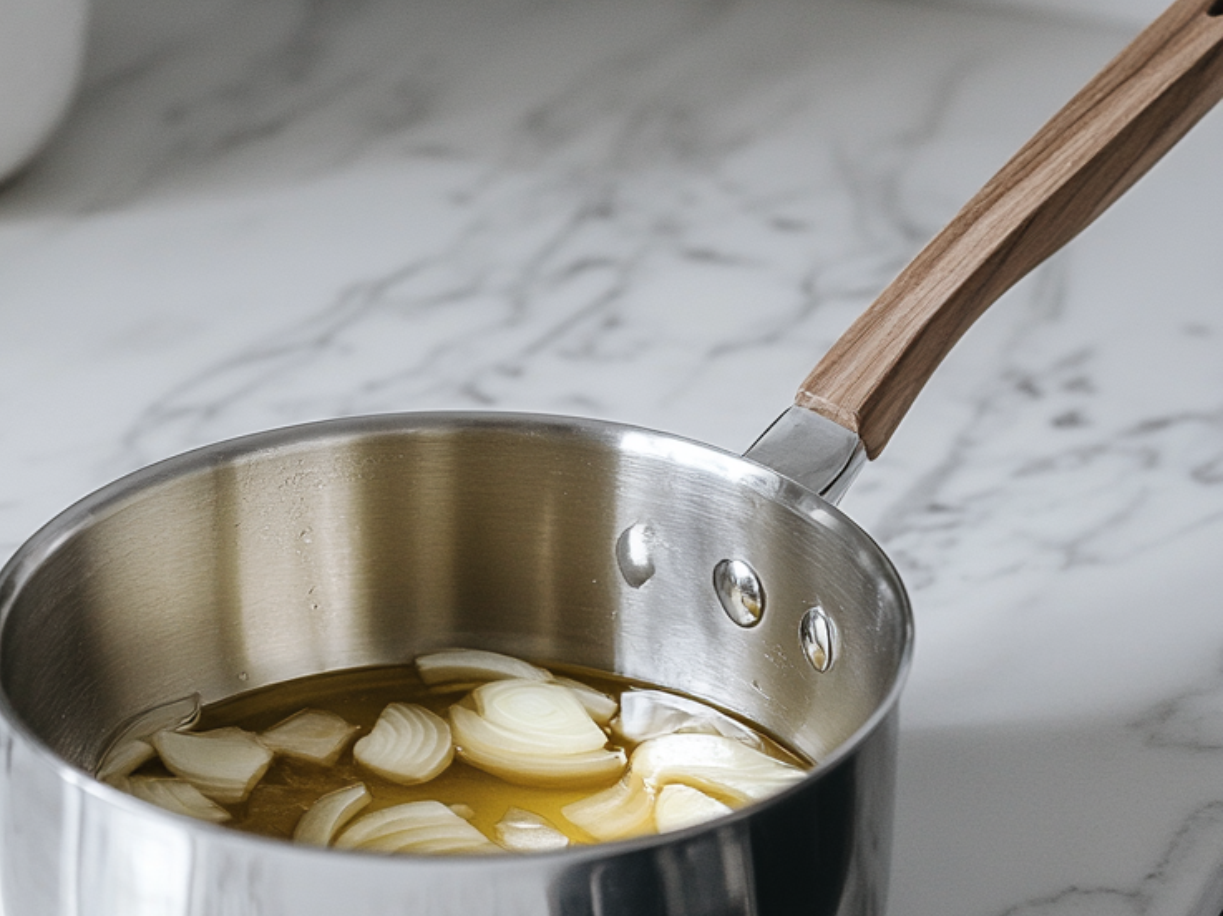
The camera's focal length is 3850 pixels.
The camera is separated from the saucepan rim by 78.7 centimetres.
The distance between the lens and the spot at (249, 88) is 115.6 centimetres.
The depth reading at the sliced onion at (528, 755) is 75.7 centimetres.
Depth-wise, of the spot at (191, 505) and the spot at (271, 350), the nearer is the spot at (191, 505).
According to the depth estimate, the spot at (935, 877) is 75.6 centimetres from the camera.
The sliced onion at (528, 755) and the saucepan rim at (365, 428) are 7.8 centimetres apart.
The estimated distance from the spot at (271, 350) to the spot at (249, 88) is 19.8 centimetres.
